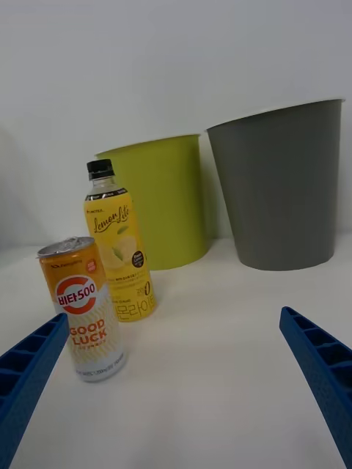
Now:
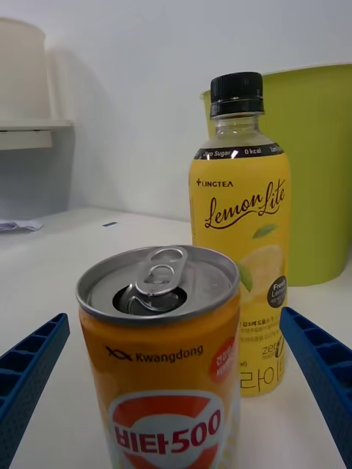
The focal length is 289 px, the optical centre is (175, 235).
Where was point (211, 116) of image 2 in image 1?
[90, 179]
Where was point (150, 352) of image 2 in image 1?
[64, 263]
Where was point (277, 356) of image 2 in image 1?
[147, 294]
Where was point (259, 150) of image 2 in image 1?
[112, 193]
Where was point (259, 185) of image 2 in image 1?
[115, 208]
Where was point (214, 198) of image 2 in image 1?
[95, 218]
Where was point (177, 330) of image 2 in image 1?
[71, 255]
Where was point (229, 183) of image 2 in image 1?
[101, 210]
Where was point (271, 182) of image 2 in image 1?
[120, 207]
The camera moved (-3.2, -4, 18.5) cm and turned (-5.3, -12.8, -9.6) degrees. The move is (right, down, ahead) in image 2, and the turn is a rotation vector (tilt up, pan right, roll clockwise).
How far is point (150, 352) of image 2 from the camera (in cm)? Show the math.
Match in image 1: (64, 263)
Lens distortion: small
Without the rotation = (64, 263) rotated by (5.3, 12.8, 9.6) degrees = (133, 223)
Parallax in y = 223 - 352 = -129 px
Pixels from centre = 223 - 235 = -12 px
Depth = (focal length × move down - pixels from centre × move ahead) / parallax = (289 × (-4) - (-12) × 18.5) / (-129) = (-1156 - (-222)) / (-129) = -934 / (-129) = 7.2 cm
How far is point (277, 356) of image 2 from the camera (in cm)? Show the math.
Match in image 1: (147, 294)
Lens distortion: small
Without the rotation = (147, 294) rotated by (5.3, 12.8, 9.6) degrees = (204, 267)
Parallax in y = 267 - 356 = -89 px
Pixels from centre = 267 - 235 = 32 px
Depth = (focal length × move down - pixels from centre × move ahead) / parallax = (289 × (-4) - 32 × 18.5) / (-89) = (-1156 - 592) / (-89) = -1748 / (-89) = 19.6 cm
